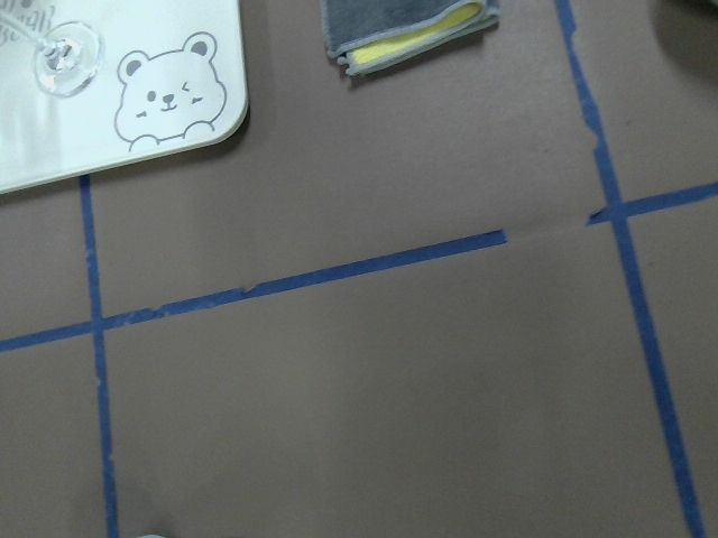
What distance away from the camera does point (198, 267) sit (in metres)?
0.40

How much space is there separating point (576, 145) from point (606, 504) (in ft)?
0.76

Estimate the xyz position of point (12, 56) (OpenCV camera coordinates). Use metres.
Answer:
(-0.320, -0.194, 0.474)

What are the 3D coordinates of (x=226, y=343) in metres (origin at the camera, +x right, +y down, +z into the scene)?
(-0.101, 0.057, 0.390)

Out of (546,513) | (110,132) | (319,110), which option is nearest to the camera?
(546,513)

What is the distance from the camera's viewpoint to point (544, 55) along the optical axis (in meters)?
0.36

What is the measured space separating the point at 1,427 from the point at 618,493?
0.47 meters

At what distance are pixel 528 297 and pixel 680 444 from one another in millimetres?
124

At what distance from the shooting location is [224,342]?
39.0cm

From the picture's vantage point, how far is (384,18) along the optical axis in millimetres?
379

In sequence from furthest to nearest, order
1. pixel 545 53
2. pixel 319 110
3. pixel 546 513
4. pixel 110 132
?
1. pixel 110 132
2. pixel 319 110
3. pixel 545 53
4. pixel 546 513

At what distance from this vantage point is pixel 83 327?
16.49 inches

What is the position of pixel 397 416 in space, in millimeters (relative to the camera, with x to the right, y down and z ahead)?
(25, 102, 355)

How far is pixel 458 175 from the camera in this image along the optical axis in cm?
36.8

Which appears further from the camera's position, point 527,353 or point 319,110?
point 319,110

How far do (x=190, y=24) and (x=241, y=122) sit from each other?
0.341ft

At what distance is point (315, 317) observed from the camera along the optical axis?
0.38 m

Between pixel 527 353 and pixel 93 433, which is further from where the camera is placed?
pixel 93 433

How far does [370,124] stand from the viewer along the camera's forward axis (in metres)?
0.39

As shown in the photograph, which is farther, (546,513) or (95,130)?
(95,130)

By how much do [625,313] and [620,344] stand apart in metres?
0.02

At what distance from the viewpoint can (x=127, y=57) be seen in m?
0.45

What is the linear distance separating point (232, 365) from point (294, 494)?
10.2cm
